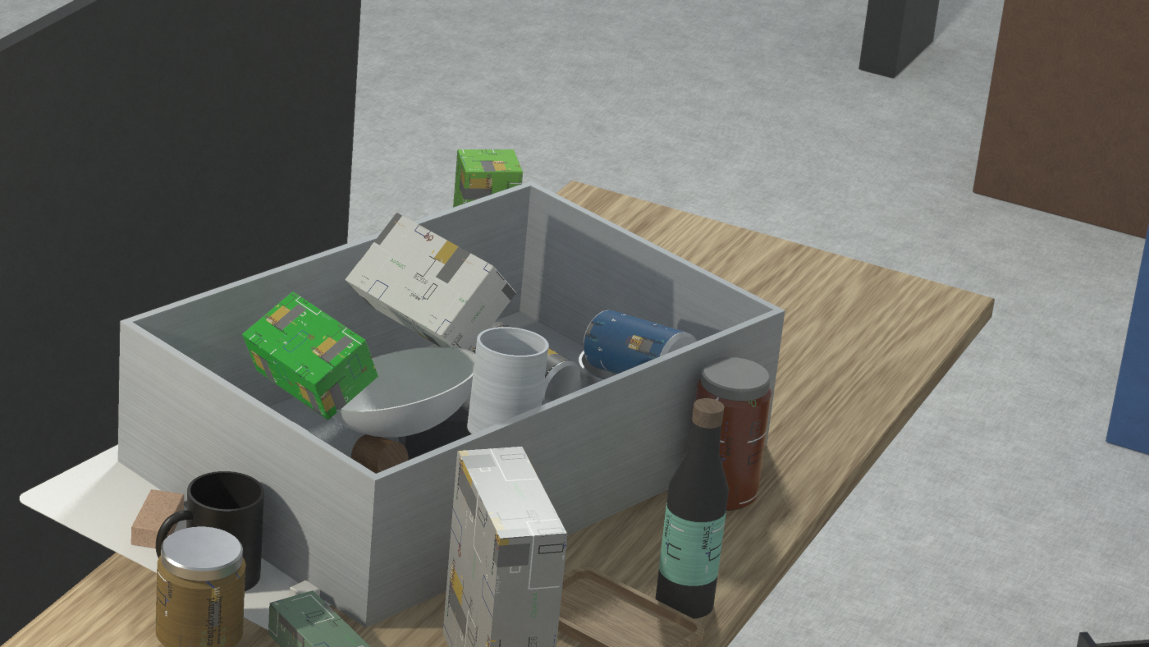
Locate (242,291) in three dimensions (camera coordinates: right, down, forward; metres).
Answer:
(-0.358, -0.035, 3.152)

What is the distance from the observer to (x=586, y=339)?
322.3cm

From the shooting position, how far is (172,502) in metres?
3.022

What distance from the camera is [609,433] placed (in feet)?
10.033

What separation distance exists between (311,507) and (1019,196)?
10.286 feet

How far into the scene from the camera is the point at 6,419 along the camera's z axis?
3365 mm

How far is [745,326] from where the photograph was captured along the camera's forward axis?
3163 millimetres

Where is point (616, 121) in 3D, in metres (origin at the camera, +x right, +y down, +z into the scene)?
(0.087, -0.414, 5.992)

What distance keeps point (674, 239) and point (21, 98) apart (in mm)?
912

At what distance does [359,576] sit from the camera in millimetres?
2874

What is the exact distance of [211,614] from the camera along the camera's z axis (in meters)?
2.796

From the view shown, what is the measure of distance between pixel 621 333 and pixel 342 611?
48.5 centimetres

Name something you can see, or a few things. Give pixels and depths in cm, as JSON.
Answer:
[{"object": "jar", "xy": [200, 589], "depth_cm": 277.9}]

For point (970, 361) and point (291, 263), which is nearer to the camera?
point (291, 263)

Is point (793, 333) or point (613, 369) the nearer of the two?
point (613, 369)

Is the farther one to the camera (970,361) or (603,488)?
(970,361)

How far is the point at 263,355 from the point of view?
10.015 feet

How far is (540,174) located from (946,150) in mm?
877
